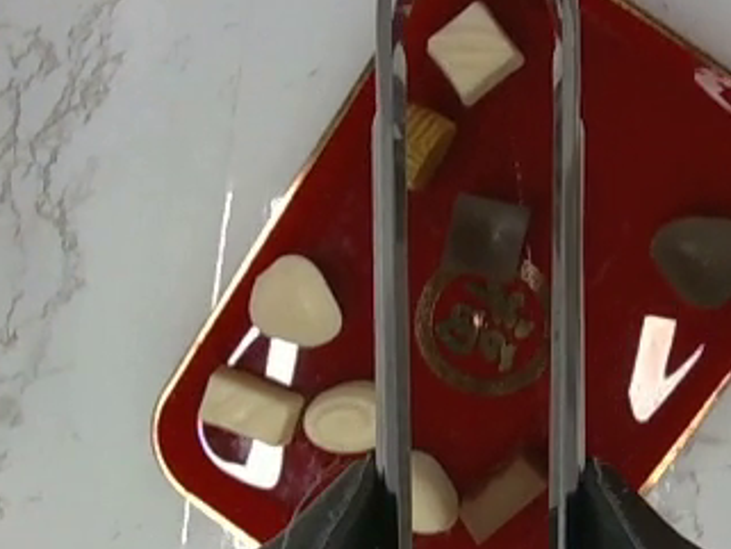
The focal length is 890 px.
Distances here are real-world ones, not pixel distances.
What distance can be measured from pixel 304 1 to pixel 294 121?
0.144 ft

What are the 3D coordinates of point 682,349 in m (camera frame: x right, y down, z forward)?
(0.117, 0.027, 0.316)

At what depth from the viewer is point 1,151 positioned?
378mm

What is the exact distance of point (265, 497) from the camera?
0.355 m

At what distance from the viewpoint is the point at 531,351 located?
1.079 feet

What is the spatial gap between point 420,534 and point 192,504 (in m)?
0.095

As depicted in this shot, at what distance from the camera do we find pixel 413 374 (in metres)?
0.340

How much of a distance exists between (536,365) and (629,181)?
76mm

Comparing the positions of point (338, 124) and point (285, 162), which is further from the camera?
point (285, 162)

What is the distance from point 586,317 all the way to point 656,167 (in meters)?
0.060

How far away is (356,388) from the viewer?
33.8 centimetres

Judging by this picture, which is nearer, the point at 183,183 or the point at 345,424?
the point at 345,424

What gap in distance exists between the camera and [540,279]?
0.327 m

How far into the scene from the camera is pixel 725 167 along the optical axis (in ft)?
1.015

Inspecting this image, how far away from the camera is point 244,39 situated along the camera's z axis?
352mm

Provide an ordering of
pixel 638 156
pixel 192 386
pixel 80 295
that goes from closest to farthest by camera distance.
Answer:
pixel 638 156 < pixel 192 386 < pixel 80 295

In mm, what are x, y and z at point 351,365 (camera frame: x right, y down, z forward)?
(-5, 35, 346)

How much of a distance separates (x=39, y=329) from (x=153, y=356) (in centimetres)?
4.9

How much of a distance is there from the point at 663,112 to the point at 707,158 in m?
0.023

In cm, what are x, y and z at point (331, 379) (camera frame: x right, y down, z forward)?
(-1.3, 4.1, 34.8)

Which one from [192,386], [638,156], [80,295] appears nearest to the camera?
[638,156]

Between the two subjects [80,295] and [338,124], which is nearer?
[338,124]

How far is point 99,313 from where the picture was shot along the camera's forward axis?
372 mm
